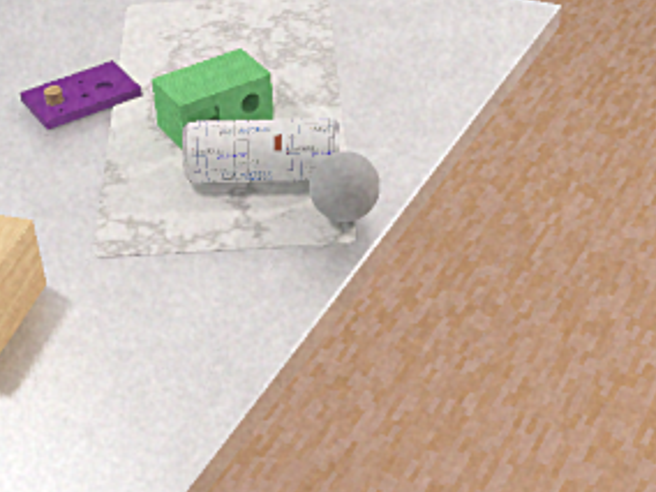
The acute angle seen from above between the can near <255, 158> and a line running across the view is 0°.
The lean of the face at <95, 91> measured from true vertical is 85°.
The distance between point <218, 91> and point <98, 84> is 16.1 centimeters.
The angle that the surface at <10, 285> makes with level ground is 90°.
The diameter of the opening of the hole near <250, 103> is 2.0 centimeters.
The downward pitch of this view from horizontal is 38°.
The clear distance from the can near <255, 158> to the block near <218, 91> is 1.5 centimeters.
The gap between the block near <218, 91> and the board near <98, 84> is 5.6 centimeters.
